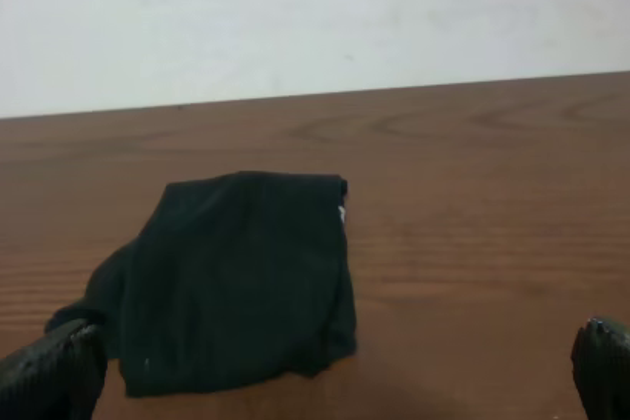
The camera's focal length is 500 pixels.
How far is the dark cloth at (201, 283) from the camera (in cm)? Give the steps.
True size ≈ 16.9 cm
Opposite edges: (87, 292), (347, 273)
Size in pixels = √((347 − 87)² + (292 − 273)²) = 261 px
Depth = focal length × true size / size in pixels = 500 × 16.9 / 261 = 32.4 cm
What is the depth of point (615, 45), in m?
0.600
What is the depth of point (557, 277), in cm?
32.9
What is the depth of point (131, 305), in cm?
30.3
